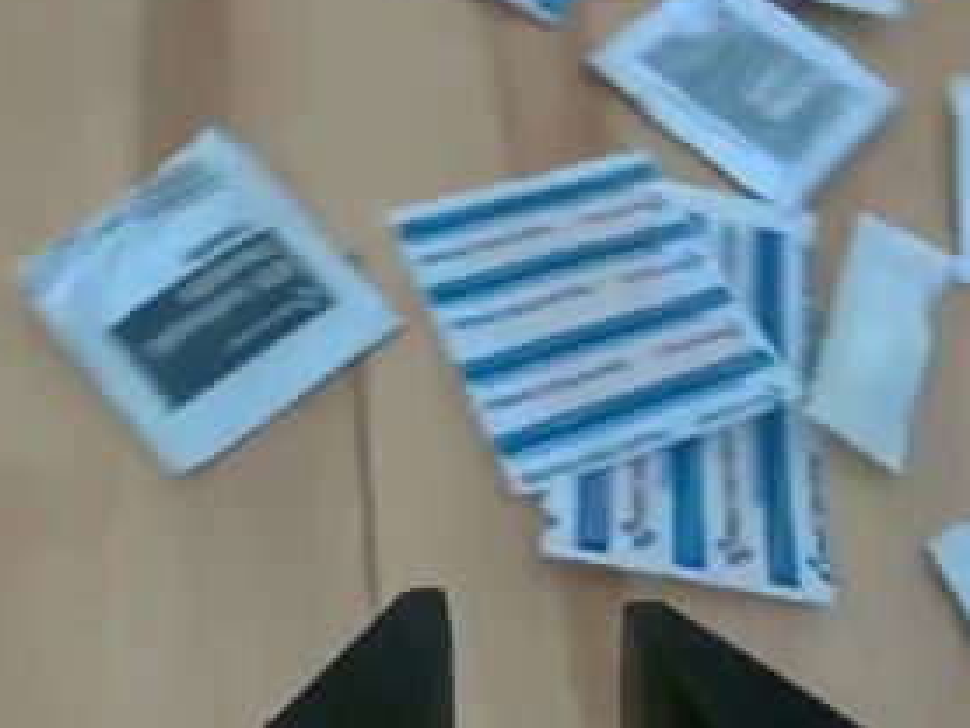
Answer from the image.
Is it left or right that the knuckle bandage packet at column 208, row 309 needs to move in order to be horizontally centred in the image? right
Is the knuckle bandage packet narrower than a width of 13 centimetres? yes
